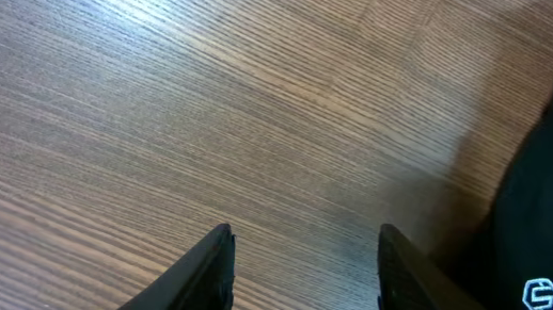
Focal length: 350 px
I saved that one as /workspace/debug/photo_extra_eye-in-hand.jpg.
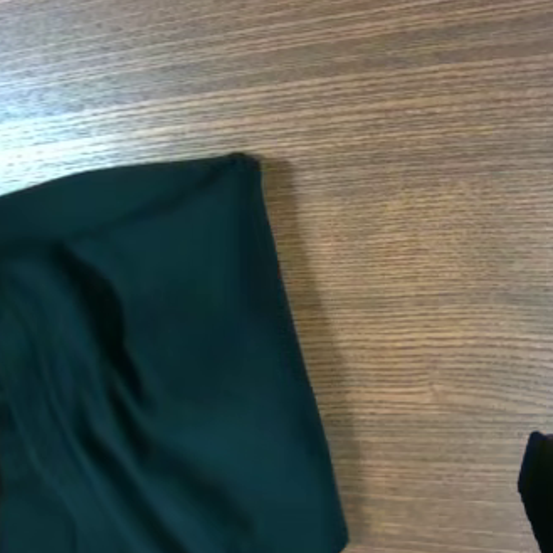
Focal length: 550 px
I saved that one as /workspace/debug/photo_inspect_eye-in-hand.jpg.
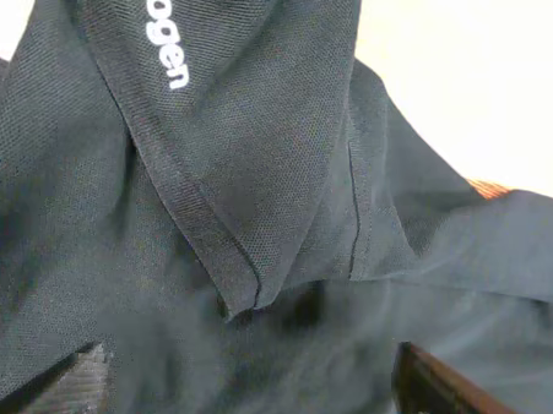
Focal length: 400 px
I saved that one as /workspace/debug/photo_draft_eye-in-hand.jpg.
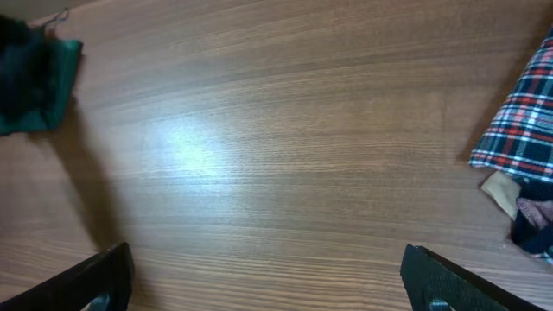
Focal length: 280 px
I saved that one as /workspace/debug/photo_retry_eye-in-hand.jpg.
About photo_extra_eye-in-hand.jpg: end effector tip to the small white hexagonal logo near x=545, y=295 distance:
185 mm
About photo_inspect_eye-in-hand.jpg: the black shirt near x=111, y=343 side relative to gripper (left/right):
Left
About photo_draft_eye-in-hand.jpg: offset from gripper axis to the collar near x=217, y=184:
13 mm left and 19 mm up
